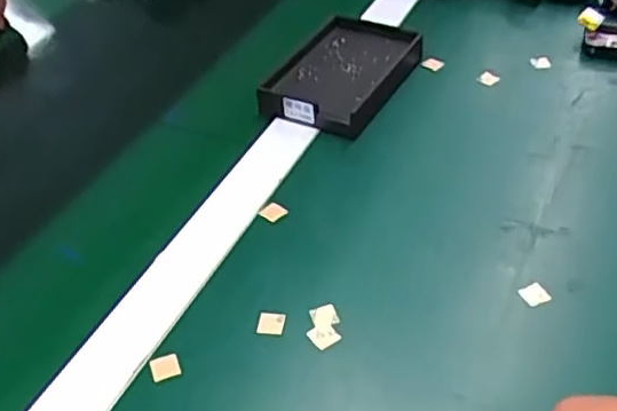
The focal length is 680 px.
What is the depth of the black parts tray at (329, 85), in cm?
57.3
